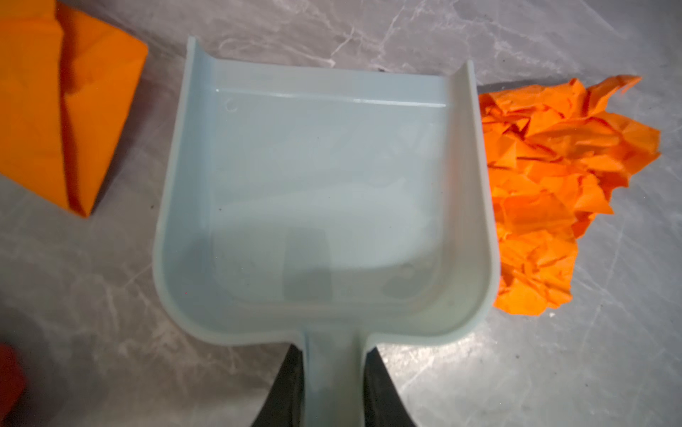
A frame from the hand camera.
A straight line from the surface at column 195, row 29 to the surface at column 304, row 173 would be 4 inches long.
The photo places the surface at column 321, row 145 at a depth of 5 inches.
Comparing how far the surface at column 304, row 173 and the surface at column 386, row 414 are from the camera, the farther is the surface at column 304, row 173.
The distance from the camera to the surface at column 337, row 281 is 4 inches.
